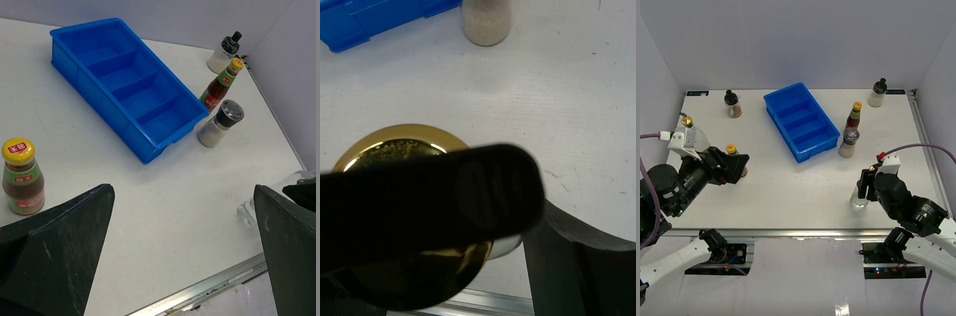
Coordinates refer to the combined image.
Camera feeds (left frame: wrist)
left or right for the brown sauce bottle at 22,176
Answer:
Pretty sure it's left.
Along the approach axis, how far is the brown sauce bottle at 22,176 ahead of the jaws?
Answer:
Estimated 11.0cm.
